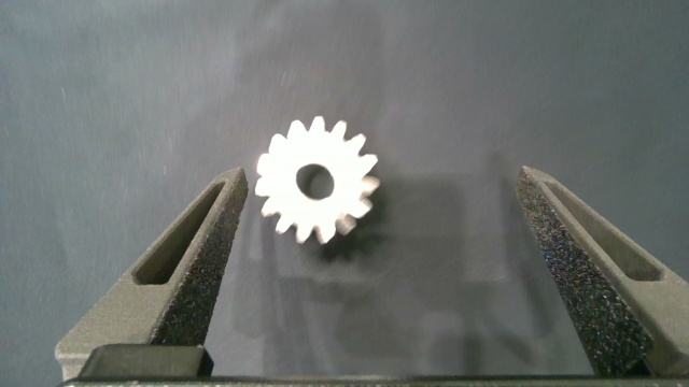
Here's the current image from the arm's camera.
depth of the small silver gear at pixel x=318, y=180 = 13 cm
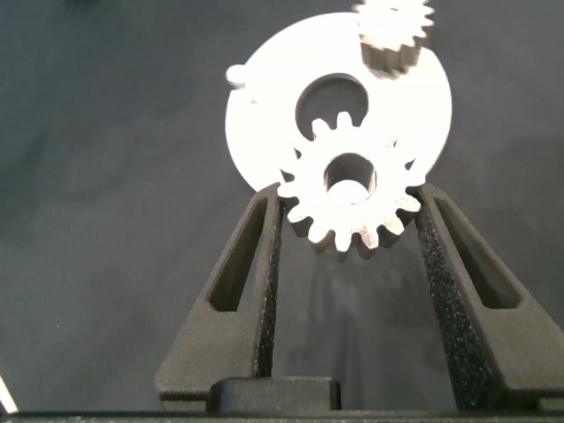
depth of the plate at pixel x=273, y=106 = 25 cm
